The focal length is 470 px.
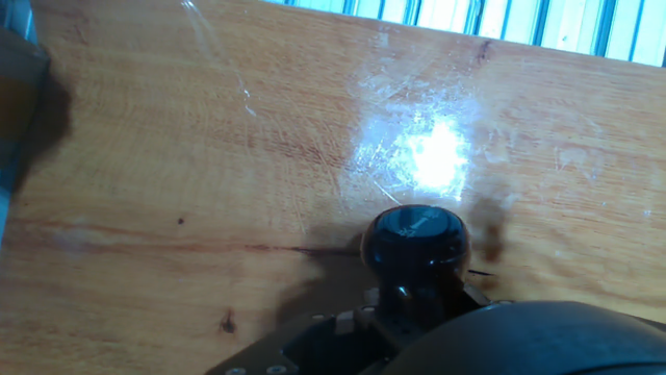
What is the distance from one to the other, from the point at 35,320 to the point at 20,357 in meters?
0.033

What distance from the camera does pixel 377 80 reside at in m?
0.349

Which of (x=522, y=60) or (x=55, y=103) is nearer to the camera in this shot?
(x=522, y=60)

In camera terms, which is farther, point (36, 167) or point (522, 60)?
point (36, 167)

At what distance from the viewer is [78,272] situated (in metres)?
0.366

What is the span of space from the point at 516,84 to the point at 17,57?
1.177 ft

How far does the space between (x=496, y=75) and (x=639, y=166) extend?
11.8 cm

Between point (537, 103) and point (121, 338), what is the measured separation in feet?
1.170

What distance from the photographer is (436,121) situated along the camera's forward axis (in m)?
0.345

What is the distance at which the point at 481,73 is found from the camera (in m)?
0.342

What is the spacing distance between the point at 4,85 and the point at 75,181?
82mm

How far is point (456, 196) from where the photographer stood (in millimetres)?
343

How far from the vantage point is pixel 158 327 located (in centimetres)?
36.0

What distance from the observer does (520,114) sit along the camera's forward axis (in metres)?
0.340

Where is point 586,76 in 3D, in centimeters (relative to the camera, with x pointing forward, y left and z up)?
(33.7, -17.6, 8.0)

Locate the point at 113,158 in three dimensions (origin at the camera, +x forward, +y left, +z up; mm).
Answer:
(365, 174, 24)

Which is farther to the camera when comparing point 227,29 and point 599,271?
point 227,29

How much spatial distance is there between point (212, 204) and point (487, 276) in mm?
211

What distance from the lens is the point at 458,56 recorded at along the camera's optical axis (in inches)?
13.54

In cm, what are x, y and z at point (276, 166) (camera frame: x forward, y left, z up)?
(35.5, 4.8, 1.8)

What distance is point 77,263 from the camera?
366 mm
